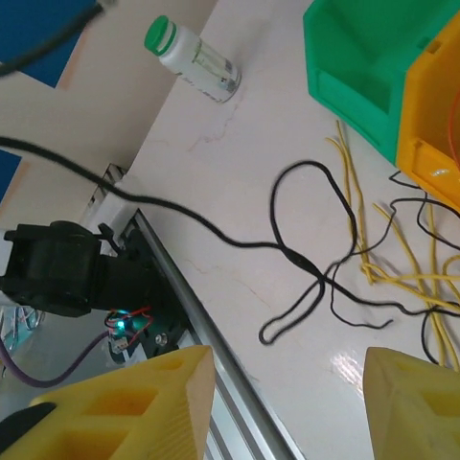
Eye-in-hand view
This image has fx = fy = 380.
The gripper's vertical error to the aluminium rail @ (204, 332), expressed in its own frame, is 7.4 in down.
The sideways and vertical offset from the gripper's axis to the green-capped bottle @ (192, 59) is 4.2 in left and 2.1 in up.
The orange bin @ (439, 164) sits 6.2 in from the gripper's fingertips.
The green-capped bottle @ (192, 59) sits 15.7 in from the gripper's fingertips.
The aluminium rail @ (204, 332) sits 11.8 in from the gripper's fingertips.
